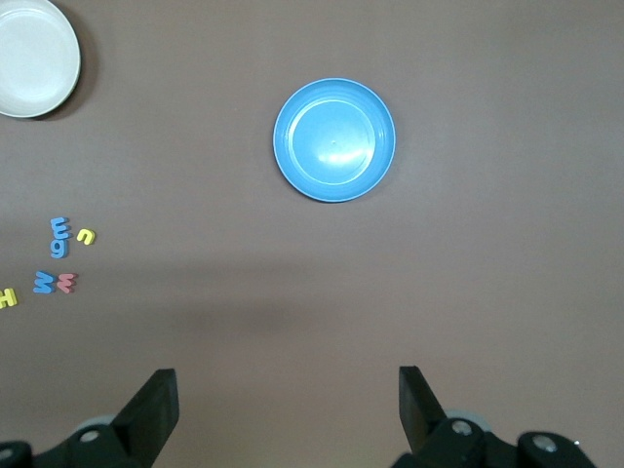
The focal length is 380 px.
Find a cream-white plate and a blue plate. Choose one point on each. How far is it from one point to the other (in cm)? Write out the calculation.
Cream-white plate: at (40, 51), depth ≈ 61.9 cm
Blue plate: at (334, 136), depth ≈ 62.4 cm
Difference across the image ≈ 50.7 cm
Depth difference = 62.4 - 61.9 = 0.5 cm
Distance = √(difference across the image² + depth difference²) = √(50.7² + 0.5²) = 50.7 cm
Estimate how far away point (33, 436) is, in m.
0.681
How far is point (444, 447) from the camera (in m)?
0.097
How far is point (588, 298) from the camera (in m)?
0.639
